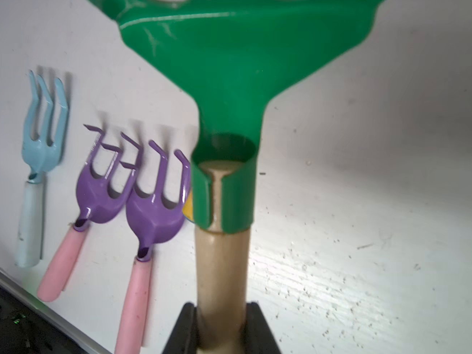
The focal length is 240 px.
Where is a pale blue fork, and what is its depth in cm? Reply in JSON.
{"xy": [40, 153], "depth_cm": 28.6}
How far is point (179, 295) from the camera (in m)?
0.237
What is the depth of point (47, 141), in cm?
28.7
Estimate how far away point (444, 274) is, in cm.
15.8
